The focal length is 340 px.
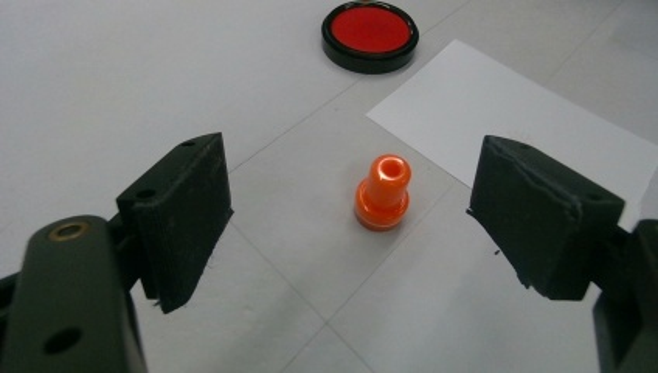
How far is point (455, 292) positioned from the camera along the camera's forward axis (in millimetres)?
153

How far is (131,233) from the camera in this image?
0.073 m

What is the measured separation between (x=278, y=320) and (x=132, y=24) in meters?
0.243

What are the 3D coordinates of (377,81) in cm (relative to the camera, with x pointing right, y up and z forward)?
(3.3, 7.1, 22.7)

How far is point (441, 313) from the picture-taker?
0.149m

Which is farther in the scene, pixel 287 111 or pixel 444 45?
pixel 444 45

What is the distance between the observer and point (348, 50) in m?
0.224

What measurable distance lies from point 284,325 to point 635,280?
0.391 ft

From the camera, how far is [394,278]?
156 millimetres

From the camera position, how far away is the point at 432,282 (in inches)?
6.14

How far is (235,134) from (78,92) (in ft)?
0.354

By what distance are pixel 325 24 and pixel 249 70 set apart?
63 millimetres

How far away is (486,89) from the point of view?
0.226 m

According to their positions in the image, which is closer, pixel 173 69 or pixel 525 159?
pixel 525 159

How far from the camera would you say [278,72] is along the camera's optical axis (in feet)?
0.750

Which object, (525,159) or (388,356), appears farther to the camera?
(388,356)

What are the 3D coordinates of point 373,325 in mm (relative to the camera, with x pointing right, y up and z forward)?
(19, -60, 145)

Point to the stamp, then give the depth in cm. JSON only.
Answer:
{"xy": [382, 193], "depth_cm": 14.8}
